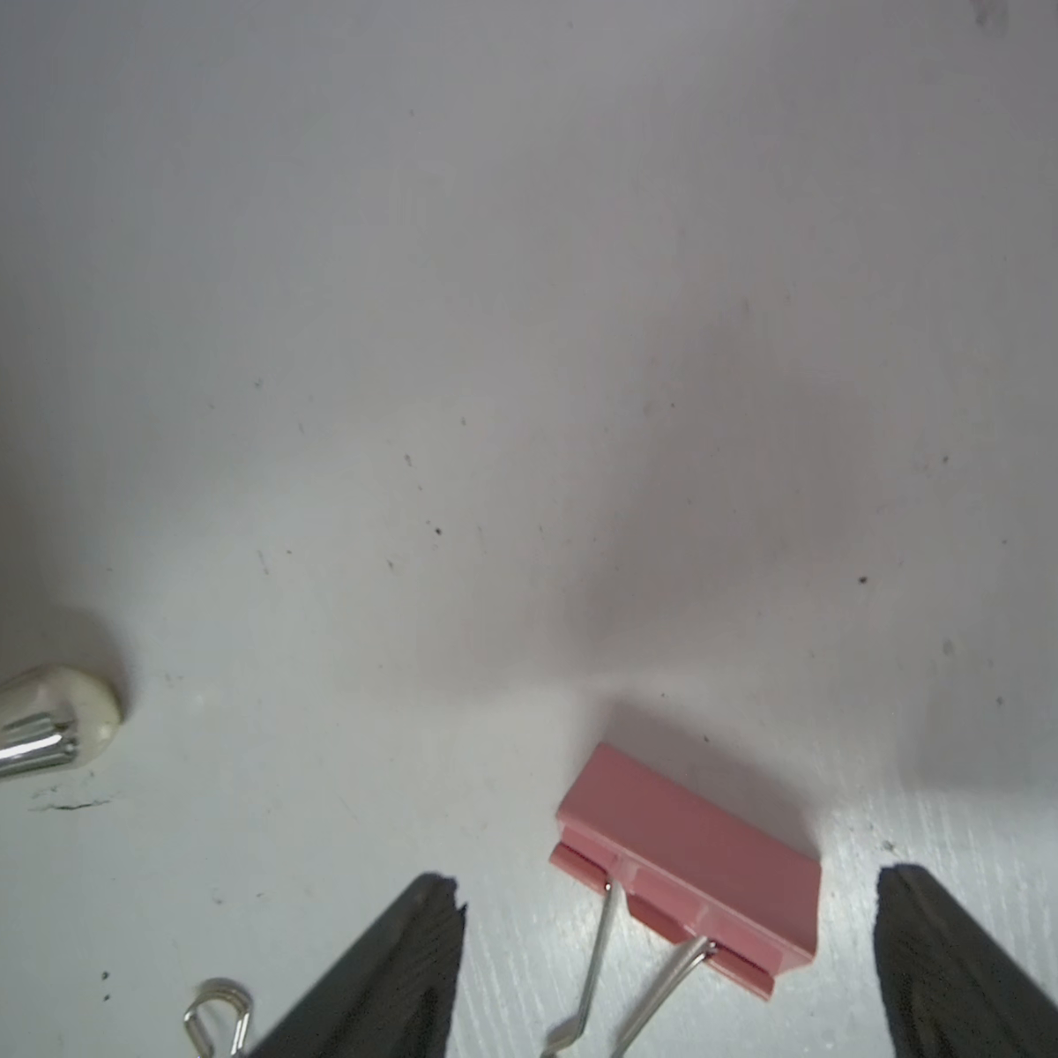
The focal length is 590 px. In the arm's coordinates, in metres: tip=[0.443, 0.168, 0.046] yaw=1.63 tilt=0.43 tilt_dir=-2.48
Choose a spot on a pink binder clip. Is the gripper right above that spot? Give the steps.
Pink binder clip: pixel (718, 887)
Going straight down, the gripper lands at: (670, 823)
Error right in the image ≈ 0.010 m
Error up in the image ≈ -0.008 m
Image right, in the arm's axes = (cos(yaw), sin(yaw)) = (cos(1.63), sin(1.63)) = (-0.059, 0.998)
Image up, in the arm's axes = (-sin(yaw), cos(yaw)) = (-0.998, -0.059)
Move = error right · image right + error up · image up = 0.010 · (-0.059, 0.998) + (-0.008) · (-0.998, -0.059) = (0.007, 0.010) m
Target = tip + move = (0.443, 0.168) + (0.007, 0.010) = (0.450, 0.178) m
Distance to move = √(0.007² + 0.010²) = 0.012 m
Lined up (within 0.02 m)? 0.012 < 0.02, so yes
